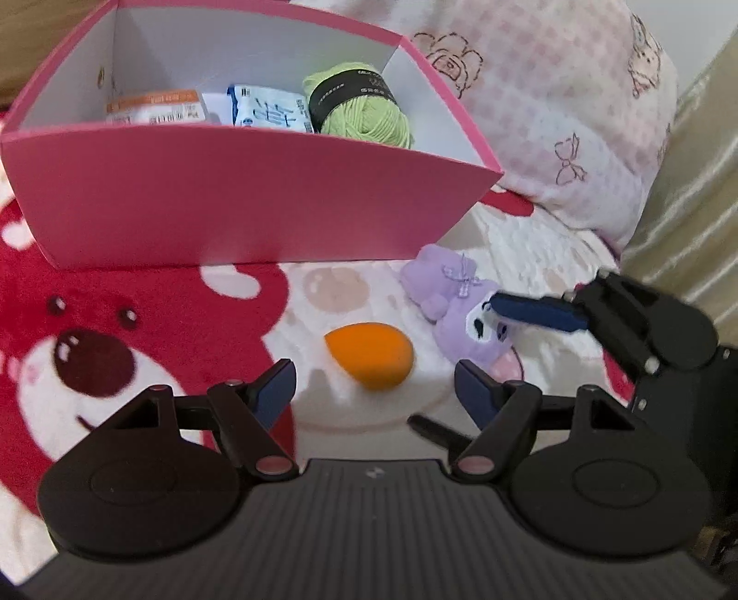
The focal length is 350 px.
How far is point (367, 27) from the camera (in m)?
0.261
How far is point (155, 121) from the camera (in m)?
0.193
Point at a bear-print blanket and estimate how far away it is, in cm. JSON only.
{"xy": [83, 340], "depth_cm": 13.8}
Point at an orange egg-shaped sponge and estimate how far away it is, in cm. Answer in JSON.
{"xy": [375, 353], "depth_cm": 19.4}
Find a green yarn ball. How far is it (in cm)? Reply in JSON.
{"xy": [365, 117], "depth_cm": 25.1}
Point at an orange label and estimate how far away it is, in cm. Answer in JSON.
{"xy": [178, 96], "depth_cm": 21.4}
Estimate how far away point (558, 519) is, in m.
0.040
